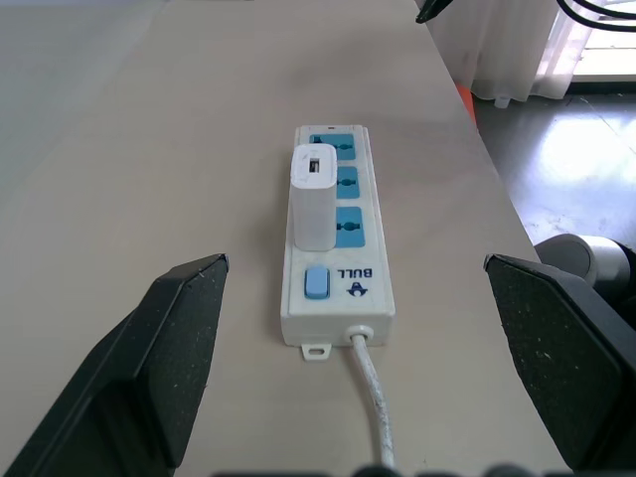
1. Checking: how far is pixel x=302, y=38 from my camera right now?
around 51.5 centimeters
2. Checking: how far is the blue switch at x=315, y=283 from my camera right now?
around 20.0 centimeters
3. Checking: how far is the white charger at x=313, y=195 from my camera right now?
around 19.0 centimeters
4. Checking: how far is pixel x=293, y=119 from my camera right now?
around 37.6 centimeters
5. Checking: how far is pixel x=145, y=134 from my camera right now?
around 36.2 centimeters
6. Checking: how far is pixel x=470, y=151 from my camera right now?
around 34.0 centimeters
